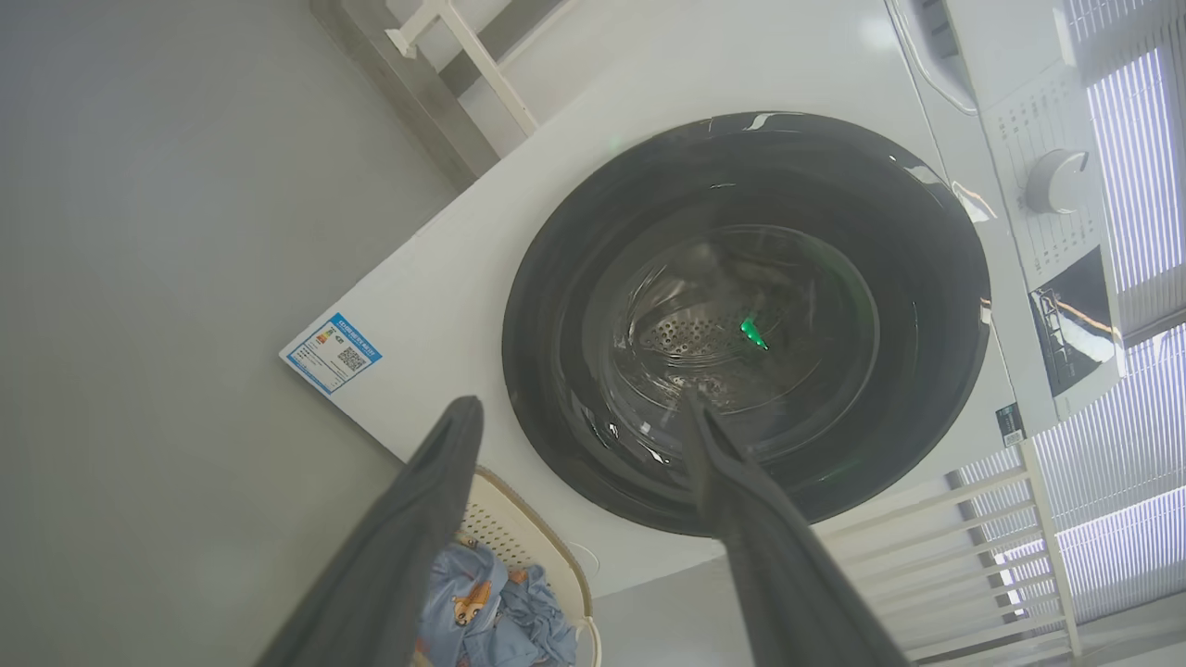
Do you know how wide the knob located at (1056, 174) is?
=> My estimate is 0.044m.
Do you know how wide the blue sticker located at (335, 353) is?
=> My estimate is 0.064m.
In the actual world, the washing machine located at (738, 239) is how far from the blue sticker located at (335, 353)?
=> About 0.437m apart.
